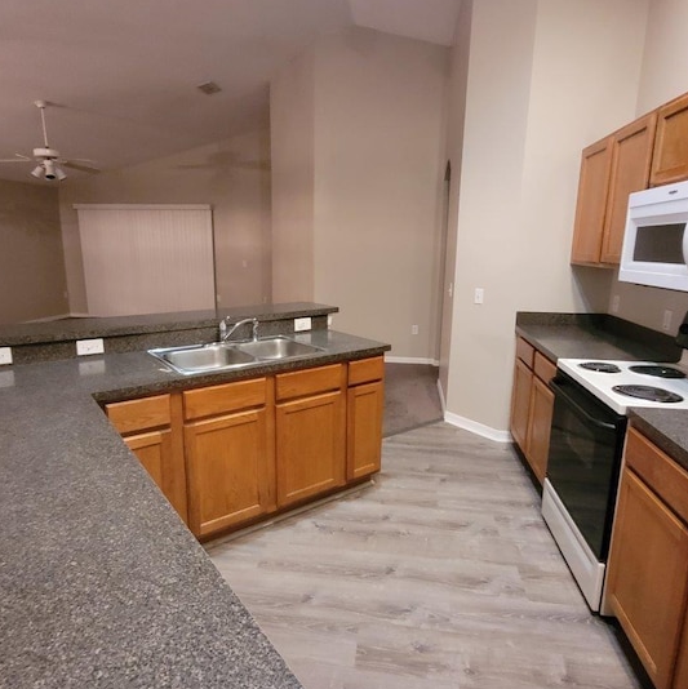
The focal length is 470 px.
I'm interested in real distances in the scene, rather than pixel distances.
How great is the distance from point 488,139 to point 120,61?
343 centimetres

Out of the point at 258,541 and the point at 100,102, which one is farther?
the point at 100,102

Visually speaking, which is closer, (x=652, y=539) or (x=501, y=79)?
(x=652, y=539)

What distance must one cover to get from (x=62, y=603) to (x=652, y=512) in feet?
5.39

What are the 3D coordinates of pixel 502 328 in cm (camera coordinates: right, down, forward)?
(117, -12, 340)

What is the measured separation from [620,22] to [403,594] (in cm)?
362

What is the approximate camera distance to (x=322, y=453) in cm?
261

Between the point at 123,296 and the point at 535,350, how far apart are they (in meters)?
8.56

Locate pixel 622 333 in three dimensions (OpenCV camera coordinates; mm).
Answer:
(1840, -73, 3029)

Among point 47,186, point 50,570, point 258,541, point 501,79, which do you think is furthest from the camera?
point 47,186

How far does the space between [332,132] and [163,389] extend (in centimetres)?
389

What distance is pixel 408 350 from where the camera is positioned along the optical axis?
18.5ft

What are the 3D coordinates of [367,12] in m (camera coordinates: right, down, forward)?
(0.22, -3.10, 4.35)

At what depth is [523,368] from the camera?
311 centimetres

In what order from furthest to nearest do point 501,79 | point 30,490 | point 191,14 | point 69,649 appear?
point 191,14 > point 501,79 > point 30,490 > point 69,649

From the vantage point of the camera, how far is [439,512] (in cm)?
261

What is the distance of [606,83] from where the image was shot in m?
3.02

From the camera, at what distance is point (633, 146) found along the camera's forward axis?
2.43m

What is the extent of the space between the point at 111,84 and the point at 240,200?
10.9 feet

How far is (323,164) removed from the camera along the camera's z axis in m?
5.00

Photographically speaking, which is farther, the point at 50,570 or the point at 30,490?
the point at 30,490

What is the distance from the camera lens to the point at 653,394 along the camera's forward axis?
182 centimetres

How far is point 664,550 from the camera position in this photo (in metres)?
1.43
